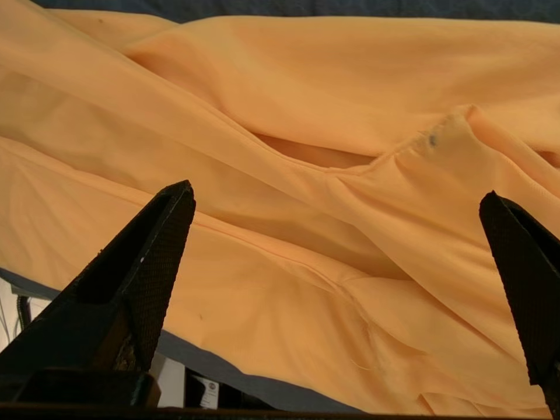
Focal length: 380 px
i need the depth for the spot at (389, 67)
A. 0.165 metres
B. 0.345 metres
A
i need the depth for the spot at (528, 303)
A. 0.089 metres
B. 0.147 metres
A
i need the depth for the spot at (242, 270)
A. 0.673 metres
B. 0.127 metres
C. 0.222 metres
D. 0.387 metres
C
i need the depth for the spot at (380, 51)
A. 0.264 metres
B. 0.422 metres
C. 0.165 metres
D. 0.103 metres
C
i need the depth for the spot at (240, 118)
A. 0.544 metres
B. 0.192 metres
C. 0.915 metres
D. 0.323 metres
B
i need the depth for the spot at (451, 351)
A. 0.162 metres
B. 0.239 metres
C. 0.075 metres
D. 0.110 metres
A
